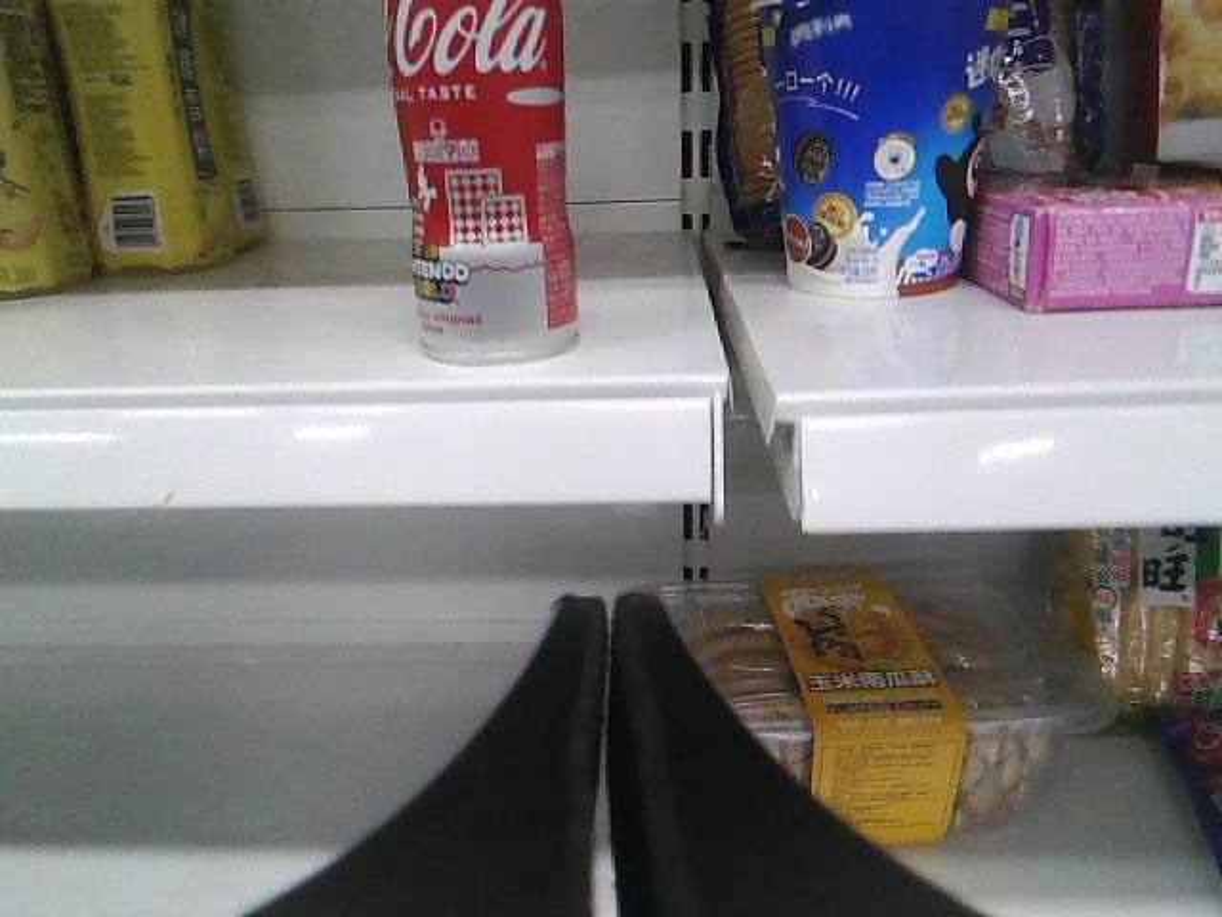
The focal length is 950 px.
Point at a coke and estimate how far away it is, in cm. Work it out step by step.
Position in the image: (487, 190)
Endpoints: (409, 184), (565, 175)
Size in the image = √((565 - 409)² + (184 - 175)²) = 156 px
Real size ≈ 4.7 cm
Distance = focal length · real size / size in the image = 950 · 4.7 / 156 = 28.6 cm
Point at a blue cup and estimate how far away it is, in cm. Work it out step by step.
Position in the image: (877, 144)
Endpoints: (776, 149), (982, 149)
Size in the image = 982 - 776 = 206 px
Real size ≈ 7.4 cm
Distance = focal length · real size / size in the image = 950 · 7.4 / 206 = 34.1 cm
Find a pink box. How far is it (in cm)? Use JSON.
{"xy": [1089, 239], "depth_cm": 31.2}
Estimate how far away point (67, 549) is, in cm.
70.4
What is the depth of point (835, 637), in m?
0.52
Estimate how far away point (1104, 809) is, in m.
0.51
